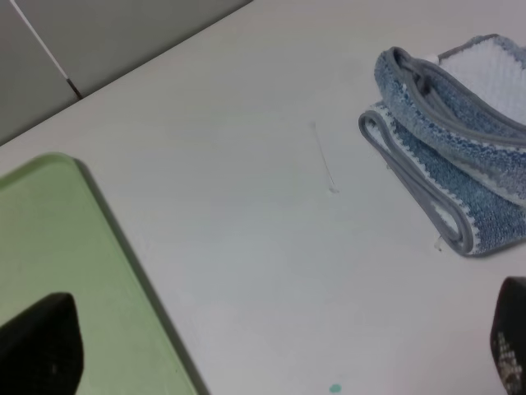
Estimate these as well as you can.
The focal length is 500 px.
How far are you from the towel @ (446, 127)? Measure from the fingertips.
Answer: 12.6 inches
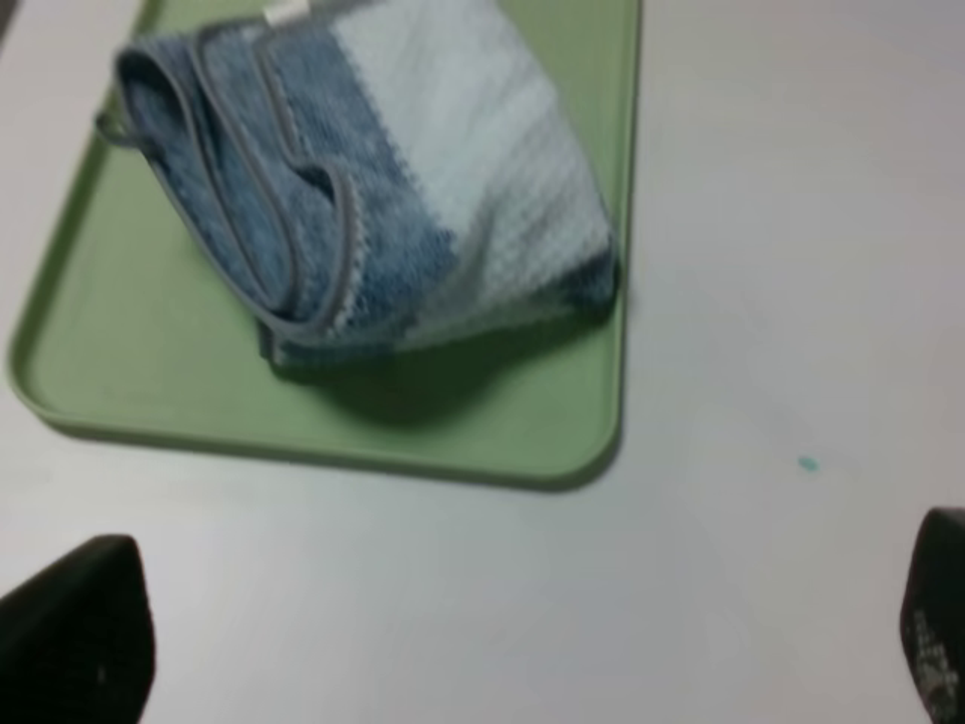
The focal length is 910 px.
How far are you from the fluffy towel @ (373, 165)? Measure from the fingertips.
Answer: 11.6 inches
